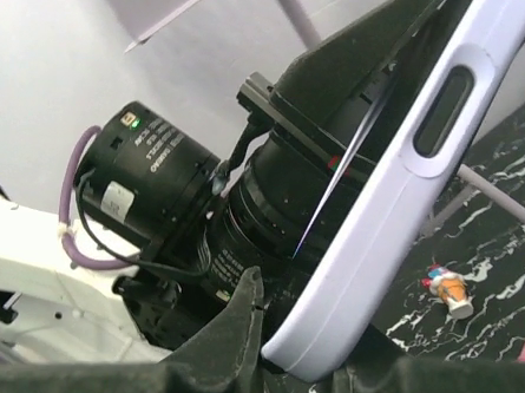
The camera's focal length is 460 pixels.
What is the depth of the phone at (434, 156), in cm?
8.0
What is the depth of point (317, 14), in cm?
69.1
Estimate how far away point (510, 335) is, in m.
0.494
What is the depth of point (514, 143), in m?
0.736
